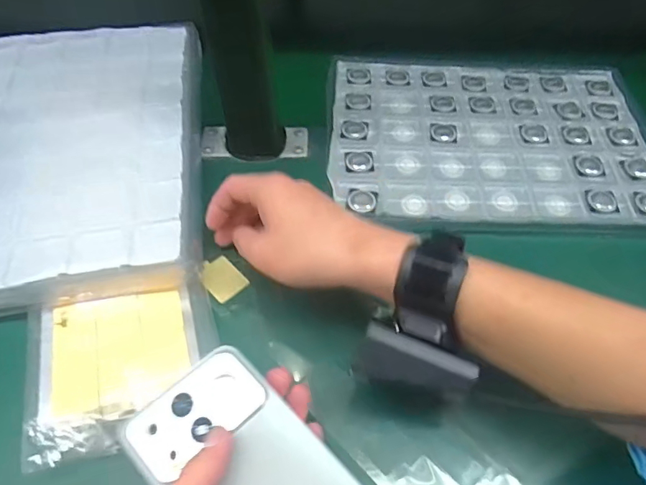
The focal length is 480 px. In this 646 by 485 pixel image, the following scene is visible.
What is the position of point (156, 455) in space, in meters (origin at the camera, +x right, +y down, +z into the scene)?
(-0.083, 0.107, 0.245)

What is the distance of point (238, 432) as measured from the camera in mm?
252

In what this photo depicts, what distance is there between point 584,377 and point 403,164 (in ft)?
0.82

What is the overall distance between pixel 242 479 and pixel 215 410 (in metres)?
0.04

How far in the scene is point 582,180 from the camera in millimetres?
423

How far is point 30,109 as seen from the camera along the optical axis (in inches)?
17.67

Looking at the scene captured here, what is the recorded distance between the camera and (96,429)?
29.6 cm

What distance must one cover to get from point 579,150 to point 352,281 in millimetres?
300

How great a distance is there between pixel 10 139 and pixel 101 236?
0.486 ft

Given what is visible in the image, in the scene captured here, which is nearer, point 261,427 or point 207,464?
point 207,464

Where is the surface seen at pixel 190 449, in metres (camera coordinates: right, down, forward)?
(-0.067, 0.106, 0.248)

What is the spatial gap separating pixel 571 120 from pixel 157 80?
0.41m

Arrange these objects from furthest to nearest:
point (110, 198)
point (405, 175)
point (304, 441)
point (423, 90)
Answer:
point (423, 90)
point (405, 175)
point (110, 198)
point (304, 441)

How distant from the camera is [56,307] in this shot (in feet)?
1.15

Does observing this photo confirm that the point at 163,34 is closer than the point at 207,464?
No

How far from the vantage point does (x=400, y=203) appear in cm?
41.1

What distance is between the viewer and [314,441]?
0.836 ft

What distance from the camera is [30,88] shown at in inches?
18.43

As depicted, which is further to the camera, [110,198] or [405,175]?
[405,175]

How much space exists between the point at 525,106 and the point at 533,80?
0.05m

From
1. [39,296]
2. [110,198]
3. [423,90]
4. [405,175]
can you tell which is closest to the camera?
[39,296]

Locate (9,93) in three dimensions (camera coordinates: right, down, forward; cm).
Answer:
(-29.1, -13.9, 46.5)

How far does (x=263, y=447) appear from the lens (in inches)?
9.81
